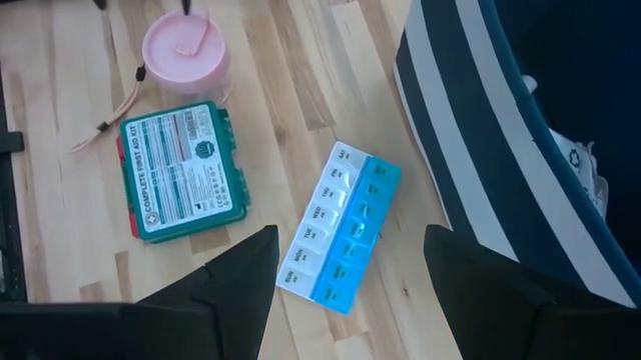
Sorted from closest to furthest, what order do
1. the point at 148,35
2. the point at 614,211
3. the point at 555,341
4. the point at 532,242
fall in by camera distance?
the point at 555,341, the point at 532,242, the point at 148,35, the point at 614,211

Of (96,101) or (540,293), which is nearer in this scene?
(540,293)

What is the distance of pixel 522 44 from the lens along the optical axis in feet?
1.555

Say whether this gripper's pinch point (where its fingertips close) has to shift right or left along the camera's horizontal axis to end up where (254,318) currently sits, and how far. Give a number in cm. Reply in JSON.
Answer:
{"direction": "left", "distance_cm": 2.7}

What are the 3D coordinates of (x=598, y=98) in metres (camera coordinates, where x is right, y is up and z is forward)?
(0.343, 0.104, 0.399)

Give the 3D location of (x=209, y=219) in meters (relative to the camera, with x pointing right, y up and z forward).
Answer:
(-0.123, -0.041, 0.361)

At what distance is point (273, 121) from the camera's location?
1.449 feet

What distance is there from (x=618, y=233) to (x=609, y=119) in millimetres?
144

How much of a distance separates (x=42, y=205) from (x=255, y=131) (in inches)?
10.76

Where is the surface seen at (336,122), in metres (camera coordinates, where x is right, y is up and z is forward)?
(0.021, 0.083, 0.449)

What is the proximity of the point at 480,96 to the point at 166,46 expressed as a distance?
0.327m

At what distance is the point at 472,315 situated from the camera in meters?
0.079

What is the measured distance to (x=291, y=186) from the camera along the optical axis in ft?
1.392

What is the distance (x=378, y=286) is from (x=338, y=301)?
0.215ft

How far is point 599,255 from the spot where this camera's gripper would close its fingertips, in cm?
15.9

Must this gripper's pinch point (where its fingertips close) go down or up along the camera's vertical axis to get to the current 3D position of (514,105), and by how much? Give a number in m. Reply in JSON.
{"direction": "up", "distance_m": 0.065}

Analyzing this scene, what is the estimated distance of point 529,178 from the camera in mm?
208

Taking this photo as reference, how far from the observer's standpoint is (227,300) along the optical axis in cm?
6.3

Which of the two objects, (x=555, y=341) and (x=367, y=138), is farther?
(x=367, y=138)

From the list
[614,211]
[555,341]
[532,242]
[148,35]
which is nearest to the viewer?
[555,341]

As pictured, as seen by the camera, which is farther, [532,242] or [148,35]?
[148,35]

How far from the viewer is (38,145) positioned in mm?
409

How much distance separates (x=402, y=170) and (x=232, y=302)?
39.9cm

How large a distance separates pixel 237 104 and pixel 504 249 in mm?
356

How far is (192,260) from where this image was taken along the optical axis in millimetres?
393

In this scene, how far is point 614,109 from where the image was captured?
0.385m

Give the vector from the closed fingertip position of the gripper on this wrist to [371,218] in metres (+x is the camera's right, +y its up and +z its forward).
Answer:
(0.049, -0.024, 0.279)
